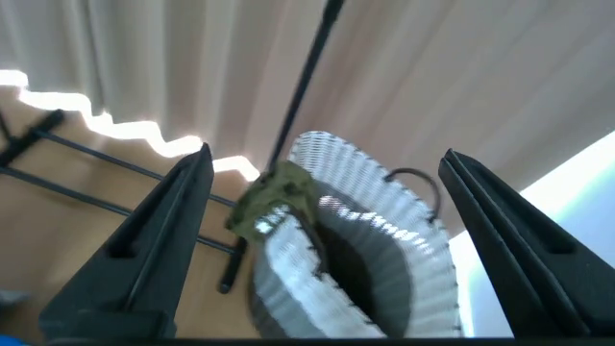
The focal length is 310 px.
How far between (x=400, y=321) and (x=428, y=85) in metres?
0.603

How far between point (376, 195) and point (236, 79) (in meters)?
0.520

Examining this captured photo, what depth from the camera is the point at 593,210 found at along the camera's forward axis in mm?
822

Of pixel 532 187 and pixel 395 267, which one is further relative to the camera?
pixel 532 187

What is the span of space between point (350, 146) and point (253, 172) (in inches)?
20.19

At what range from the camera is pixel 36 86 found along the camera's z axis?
41.56 inches

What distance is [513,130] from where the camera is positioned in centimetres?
89.9

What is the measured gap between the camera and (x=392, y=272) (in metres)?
0.804

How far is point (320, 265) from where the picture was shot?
1.801 feet

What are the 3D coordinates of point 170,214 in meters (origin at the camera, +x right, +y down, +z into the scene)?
(-0.062, 0.018, 0.141)

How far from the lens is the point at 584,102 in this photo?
0.802 metres

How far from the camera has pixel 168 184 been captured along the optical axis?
156mm

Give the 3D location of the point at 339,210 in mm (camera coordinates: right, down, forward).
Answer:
(90, 101, 898)

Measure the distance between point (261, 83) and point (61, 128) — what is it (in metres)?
0.736

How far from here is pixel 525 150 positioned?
94.2cm

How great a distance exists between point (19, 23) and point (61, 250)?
26.28 inches

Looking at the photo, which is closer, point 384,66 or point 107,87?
point 384,66

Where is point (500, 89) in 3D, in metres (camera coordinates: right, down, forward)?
(0.502, -0.223, 0.813)

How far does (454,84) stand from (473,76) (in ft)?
0.156

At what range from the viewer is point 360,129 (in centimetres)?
97.6
